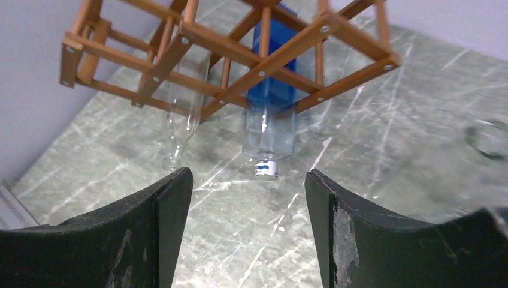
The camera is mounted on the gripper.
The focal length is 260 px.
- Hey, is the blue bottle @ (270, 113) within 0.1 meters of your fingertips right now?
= no
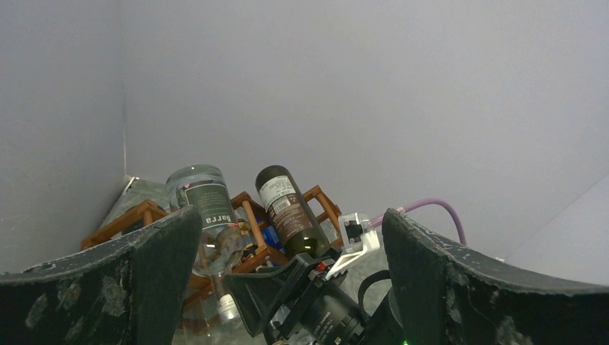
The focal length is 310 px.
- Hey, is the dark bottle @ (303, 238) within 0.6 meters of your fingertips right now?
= yes
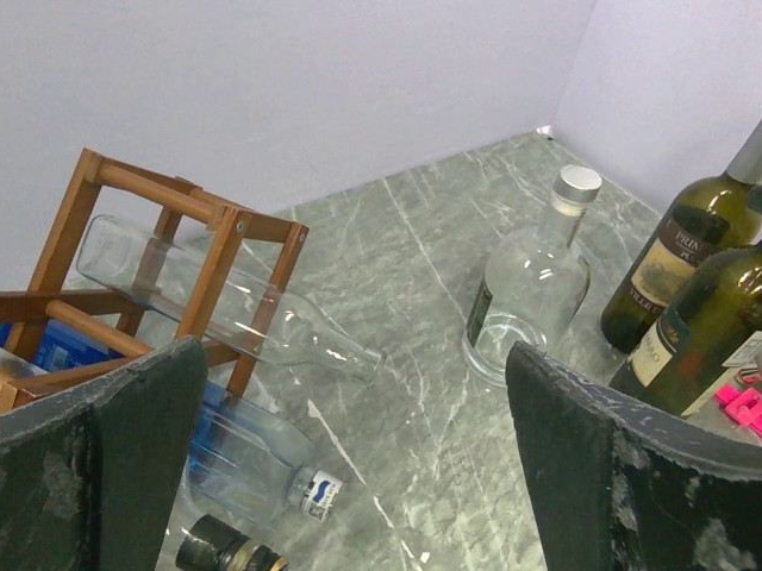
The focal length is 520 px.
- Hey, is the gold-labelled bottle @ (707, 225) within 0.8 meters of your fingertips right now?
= yes
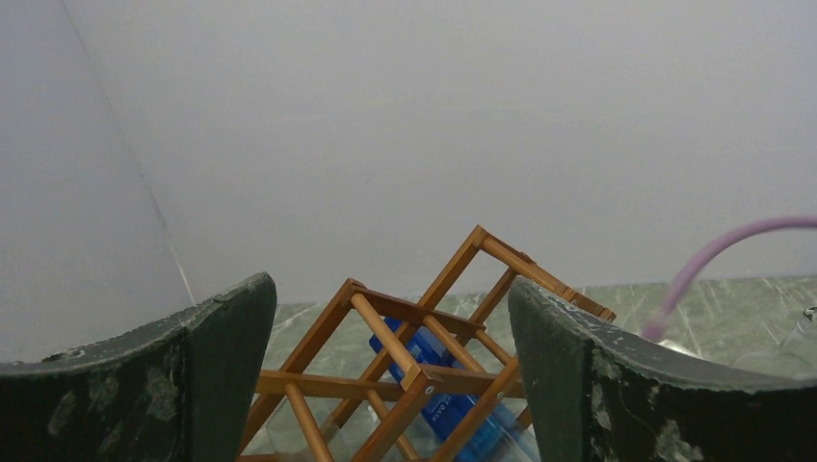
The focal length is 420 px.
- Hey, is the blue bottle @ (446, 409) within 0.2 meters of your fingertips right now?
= no
